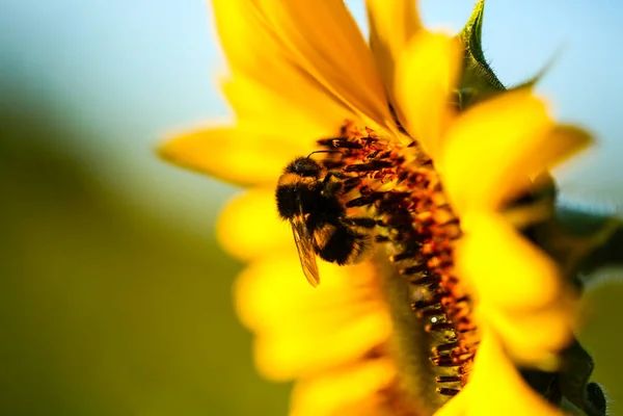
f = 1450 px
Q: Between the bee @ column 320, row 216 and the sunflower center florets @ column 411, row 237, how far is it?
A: 1.4 centimetres
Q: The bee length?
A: 1.7 centimetres
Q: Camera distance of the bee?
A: 21.8 centimetres
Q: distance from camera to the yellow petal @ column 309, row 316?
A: 24.3 centimetres
